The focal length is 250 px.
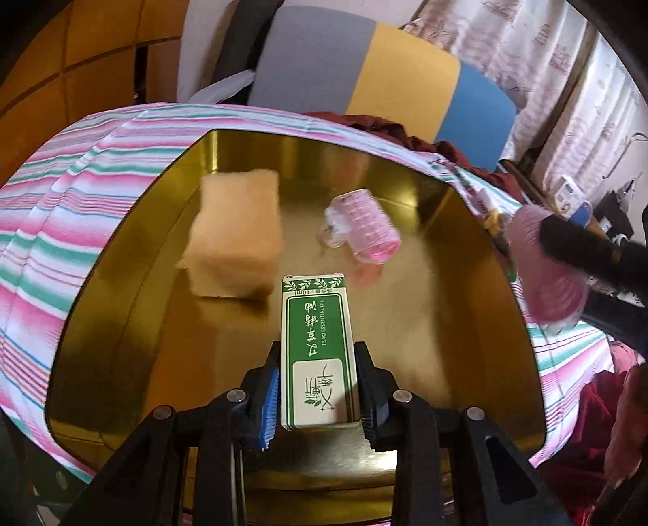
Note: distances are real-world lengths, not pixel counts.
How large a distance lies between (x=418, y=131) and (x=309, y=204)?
0.88m

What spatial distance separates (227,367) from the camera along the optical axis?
129mm

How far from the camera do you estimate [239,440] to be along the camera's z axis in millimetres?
61

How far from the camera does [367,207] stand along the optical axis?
203 mm

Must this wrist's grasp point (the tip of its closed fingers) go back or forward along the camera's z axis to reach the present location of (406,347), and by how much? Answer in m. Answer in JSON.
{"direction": "forward", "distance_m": 0.036}

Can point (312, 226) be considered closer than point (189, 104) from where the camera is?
Yes

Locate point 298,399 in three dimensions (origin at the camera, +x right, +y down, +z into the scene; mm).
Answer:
(-8, 44, 86)

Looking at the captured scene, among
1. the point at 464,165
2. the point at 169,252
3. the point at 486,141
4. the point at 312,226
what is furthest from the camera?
the point at 486,141

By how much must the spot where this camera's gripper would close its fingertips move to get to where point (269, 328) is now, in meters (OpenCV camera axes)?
(-0.031, -0.006, 0.019)

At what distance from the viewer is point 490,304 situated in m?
0.17

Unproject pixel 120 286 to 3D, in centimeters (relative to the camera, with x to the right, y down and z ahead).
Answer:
(-11.9, 0.3, 11.4)

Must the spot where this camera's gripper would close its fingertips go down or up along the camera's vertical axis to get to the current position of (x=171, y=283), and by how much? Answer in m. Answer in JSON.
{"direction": "up", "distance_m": 0.034}

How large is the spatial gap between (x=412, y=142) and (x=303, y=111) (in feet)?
1.40

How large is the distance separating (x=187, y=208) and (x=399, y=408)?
0.698 feet

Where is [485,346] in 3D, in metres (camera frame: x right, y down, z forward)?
(0.141, 0.055, 0.172)

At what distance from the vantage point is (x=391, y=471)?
11.0 centimetres

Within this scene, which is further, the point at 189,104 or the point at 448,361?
the point at 189,104

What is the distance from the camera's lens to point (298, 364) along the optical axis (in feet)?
0.31

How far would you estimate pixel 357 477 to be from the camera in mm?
106

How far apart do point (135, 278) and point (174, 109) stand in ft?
1.31

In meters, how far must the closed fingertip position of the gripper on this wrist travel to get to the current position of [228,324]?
0.06

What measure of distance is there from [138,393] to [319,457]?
10.8 cm

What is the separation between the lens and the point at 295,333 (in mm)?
103

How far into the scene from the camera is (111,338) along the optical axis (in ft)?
0.34

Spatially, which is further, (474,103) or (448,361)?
(474,103)

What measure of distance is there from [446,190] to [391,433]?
0.26 m

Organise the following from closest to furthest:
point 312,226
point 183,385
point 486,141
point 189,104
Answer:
point 183,385, point 312,226, point 189,104, point 486,141
